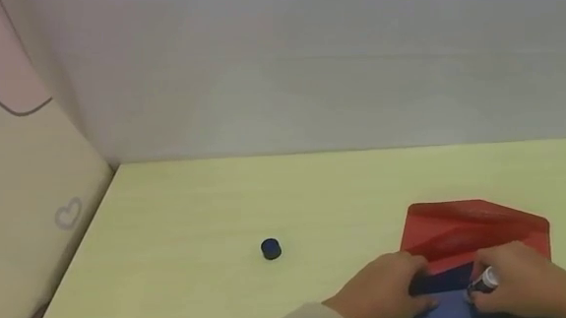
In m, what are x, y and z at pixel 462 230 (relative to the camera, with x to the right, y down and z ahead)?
(0.256, 0.117, 0.655)

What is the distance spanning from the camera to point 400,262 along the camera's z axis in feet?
1.990

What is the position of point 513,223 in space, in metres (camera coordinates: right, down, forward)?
(0.336, 0.110, 0.655)

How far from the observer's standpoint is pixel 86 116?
32.88 inches

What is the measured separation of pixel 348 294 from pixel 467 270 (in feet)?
0.543

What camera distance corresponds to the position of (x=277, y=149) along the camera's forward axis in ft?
2.630

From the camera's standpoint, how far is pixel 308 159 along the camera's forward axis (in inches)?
31.44

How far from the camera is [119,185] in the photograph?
0.856 meters

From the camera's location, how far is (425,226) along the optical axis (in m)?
0.684

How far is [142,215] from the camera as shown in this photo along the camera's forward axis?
782 mm

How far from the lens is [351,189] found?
74.8 cm

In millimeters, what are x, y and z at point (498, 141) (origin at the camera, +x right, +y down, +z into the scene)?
(381, -30, 784)

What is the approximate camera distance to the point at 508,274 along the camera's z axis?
1.764 feet
